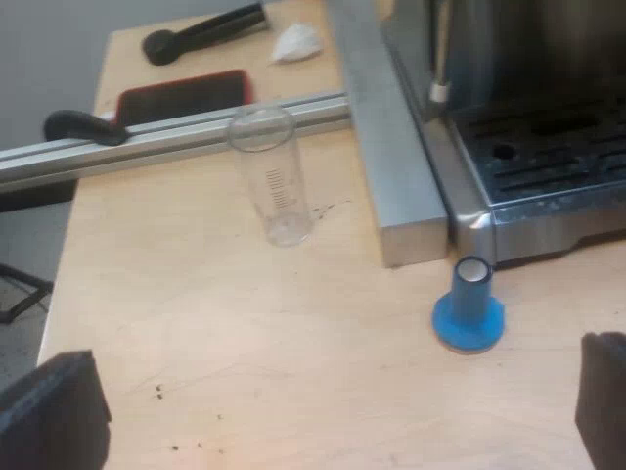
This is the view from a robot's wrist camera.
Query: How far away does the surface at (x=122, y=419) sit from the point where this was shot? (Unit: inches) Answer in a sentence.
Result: The distance from the camera to the surface at (x=122, y=419) is 16.7 in.
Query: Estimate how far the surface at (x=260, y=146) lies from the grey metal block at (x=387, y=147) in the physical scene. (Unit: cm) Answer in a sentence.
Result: The estimated distance from the surface at (x=260, y=146) to the grey metal block at (x=387, y=147) is 10.7 cm.
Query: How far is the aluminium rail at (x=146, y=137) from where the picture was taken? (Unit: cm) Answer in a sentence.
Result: The distance between the lens and the aluminium rail at (x=146, y=137) is 59.4 cm.
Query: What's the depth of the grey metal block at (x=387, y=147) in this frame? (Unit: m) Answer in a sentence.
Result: The grey metal block at (x=387, y=147) sits 0.498 m from the camera.
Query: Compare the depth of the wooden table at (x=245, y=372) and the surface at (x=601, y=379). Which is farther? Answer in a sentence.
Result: Depth comparison of the wooden table at (x=245, y=372) and the surface at (x=601, y=379): the farther is the wooden table at (x=245, y=372).
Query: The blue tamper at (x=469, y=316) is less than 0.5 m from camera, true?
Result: Yes
